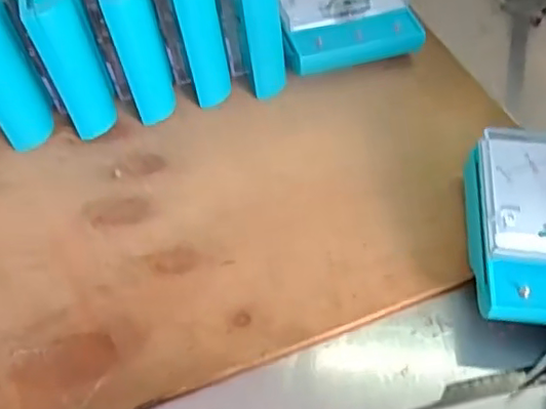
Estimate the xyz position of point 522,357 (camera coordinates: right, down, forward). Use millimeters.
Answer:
(137, 84, 328)

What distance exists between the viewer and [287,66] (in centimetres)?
45.3

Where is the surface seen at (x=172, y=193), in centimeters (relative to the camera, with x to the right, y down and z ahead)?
(-6.3, -0.7, 39.3)

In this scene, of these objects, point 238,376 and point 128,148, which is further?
point 128,148

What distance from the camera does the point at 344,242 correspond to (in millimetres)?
365

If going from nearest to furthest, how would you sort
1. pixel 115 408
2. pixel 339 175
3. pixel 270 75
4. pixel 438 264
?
pixel 115 408 → pixel 438 264 → pixel 339 175 → pixel 270 75

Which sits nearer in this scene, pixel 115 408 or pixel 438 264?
pixel 115 408

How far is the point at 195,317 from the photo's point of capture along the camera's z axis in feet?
1.105

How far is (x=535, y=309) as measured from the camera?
1.021ft

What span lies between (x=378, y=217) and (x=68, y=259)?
18.4 cm

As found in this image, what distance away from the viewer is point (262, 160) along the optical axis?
1.332ft

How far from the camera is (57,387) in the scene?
0.310 metres

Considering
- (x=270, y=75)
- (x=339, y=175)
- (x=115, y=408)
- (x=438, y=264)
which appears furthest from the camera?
(x=270, y=75)

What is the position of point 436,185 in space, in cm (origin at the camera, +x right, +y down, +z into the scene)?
(10.5, -1.2, 38.6)

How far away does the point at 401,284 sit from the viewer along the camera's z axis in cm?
34.9

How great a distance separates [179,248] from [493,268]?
0.587 feet

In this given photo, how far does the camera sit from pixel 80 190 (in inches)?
15.40

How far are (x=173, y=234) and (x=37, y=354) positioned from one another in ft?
0.328

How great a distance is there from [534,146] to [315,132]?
140 mm

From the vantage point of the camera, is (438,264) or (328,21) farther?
(328,21)

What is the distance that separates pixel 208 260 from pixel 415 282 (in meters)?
0.121

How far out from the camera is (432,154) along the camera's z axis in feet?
1.313

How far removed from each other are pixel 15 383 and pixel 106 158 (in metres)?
0.158
